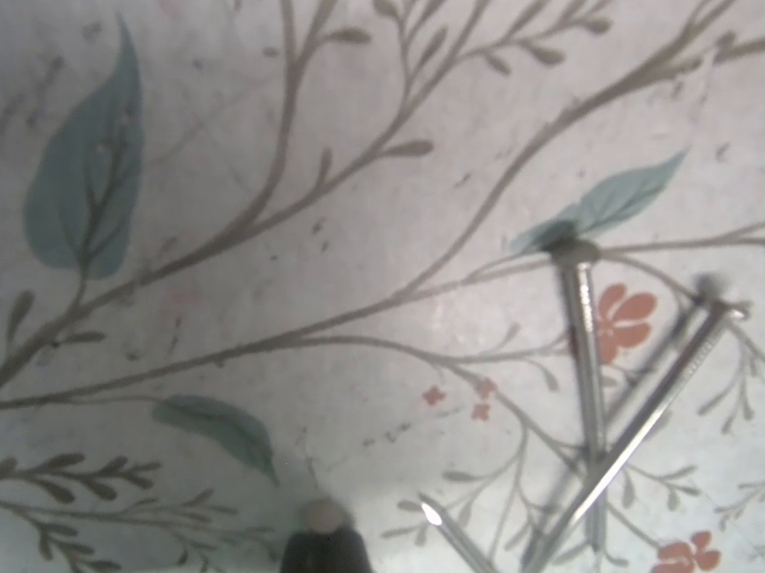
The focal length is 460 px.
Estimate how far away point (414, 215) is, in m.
0.069
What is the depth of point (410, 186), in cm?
6.7
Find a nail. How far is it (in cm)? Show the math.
Position in the image: (542, 549)
Edges: (520, 567), (729, 305)
Apparent size = sqrt((729 - 520)^2 + (567 - 305)^2) = 335 px
Physical size ≈ 6.7 cm
Distance from the camera = focal length * physical size / apparent size = 460 * 6.7 / 335 = 9.2 cm
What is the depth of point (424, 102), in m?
0.063
